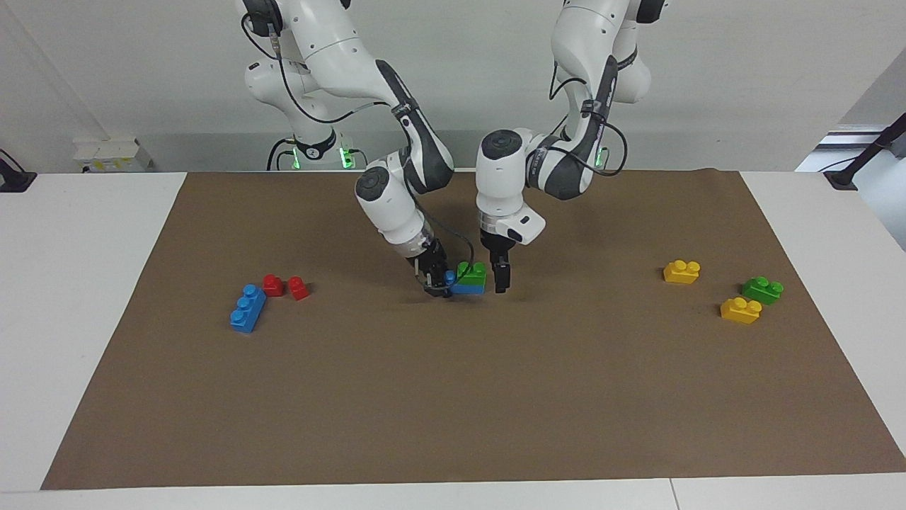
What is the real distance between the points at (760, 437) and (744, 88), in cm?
155.4
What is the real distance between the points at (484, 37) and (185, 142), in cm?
135.0
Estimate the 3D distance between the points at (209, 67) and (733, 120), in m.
2.180
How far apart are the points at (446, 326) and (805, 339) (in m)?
0.798
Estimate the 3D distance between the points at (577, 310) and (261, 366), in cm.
69.4
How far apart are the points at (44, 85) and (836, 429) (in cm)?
261.3
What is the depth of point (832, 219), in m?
1.176
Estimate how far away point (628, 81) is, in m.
1.097
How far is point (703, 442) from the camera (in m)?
0.827
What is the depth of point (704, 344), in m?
0.945
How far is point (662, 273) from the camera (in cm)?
104.4
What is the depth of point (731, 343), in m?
0.948
